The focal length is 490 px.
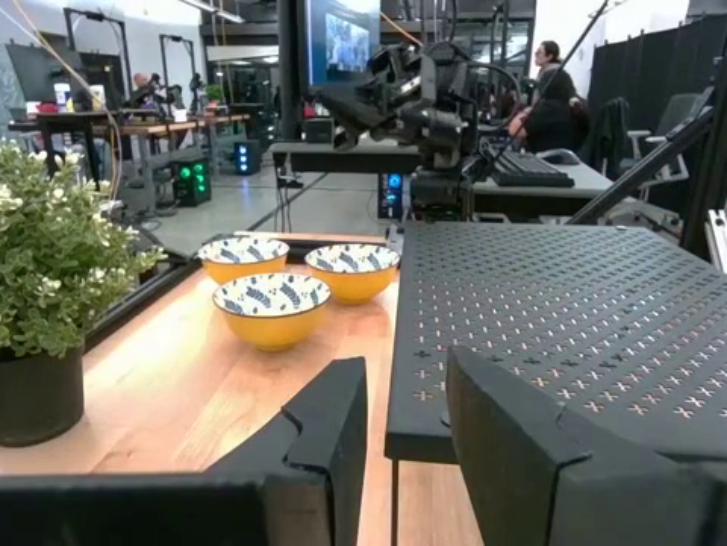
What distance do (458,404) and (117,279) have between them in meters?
0.306

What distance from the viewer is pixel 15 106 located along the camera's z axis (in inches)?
124.78

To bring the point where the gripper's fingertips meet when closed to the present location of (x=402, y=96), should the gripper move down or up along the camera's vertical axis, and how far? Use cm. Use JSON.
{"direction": "up", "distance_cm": 22.2}

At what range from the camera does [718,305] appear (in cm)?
29.0

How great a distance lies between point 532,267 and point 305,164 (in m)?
0.832

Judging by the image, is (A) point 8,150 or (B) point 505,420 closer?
(B) point 505,420

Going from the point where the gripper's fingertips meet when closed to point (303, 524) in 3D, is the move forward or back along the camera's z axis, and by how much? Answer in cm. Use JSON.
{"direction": "back", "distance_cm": 6.3}

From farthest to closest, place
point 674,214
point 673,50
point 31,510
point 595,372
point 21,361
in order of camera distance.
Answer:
point 673,50 > point 674,214 > point 21,361 > point 595,372 > point 31,510

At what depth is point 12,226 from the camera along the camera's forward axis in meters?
0.289

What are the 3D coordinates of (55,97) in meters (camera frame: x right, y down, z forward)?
(-2.114, -1.200, 3.308)

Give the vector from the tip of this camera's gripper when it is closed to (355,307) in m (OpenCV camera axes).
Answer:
(-0.019, 0.022, 0.500)

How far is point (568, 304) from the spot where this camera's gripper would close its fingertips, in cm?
21.3

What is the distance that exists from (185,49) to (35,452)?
4.604 metres

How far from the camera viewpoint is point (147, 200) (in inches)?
144.25

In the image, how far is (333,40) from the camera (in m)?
1.097

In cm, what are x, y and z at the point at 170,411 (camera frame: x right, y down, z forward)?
(-16.1, 11.6, 40.4)

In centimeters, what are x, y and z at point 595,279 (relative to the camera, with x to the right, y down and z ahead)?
(15.4, 0.5, 32.7)

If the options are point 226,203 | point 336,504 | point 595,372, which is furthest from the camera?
point 226,203

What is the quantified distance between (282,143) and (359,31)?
1.293ft

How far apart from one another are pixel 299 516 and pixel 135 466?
1.176 feet

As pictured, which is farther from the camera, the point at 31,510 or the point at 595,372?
the point at 595,372

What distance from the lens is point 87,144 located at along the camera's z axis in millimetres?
3245

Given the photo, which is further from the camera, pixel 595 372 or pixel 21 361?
pixel 21 361

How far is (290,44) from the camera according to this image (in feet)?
3.314

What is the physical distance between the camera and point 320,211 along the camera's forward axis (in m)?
3.412

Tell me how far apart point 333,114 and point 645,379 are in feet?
1.539

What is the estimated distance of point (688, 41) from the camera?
311.0 centimetres
